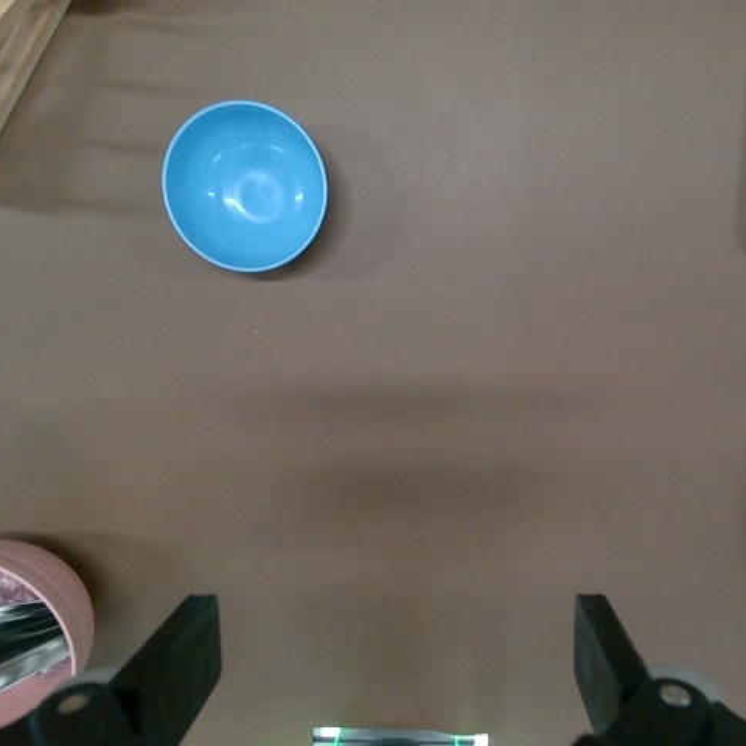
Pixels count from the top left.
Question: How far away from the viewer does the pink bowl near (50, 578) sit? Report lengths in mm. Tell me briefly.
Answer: The z-distance from the camera to the pink bowl near (50, 578) is 561 mm.

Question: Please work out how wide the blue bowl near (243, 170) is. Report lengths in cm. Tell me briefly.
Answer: From the image, the width of the blue bowl near (243, 170) is estimated at 13.4 cm.

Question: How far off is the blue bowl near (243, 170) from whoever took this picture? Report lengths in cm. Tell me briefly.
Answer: The z-distance from the camera to the blue bowl near (243, 170) is 52.8 cm.

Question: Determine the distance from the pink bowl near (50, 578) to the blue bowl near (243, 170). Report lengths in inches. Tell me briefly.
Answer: The pink bowl near (50, 578) and the blue bowl near (243, 170) are 16.5 in apart.

